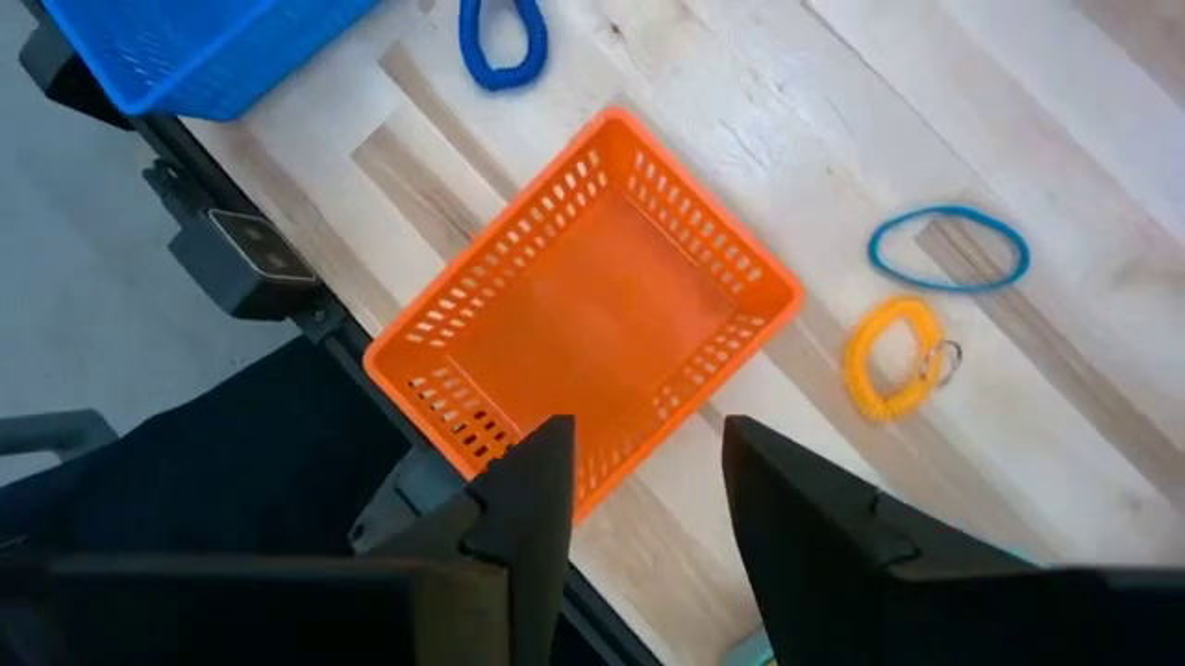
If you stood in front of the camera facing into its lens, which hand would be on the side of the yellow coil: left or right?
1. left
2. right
1
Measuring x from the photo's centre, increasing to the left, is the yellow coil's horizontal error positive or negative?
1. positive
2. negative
2
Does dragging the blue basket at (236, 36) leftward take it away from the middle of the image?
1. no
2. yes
2
